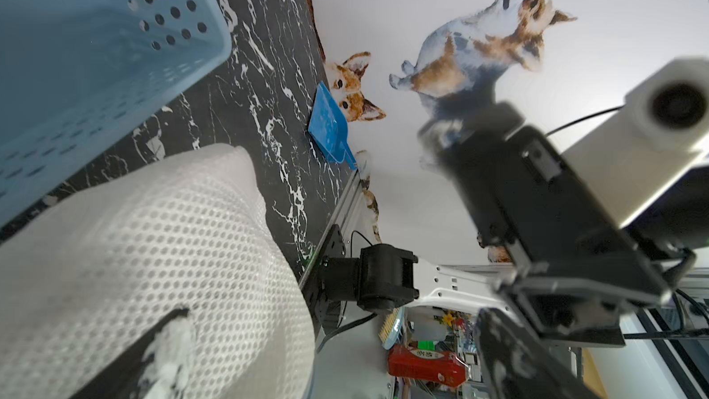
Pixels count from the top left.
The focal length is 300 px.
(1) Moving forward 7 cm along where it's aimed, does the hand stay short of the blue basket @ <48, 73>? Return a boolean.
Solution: True
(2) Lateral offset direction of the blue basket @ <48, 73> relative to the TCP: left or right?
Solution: Left.
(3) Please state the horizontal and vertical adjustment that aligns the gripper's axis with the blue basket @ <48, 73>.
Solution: Left 18.3 cm and up 4.6 cm.
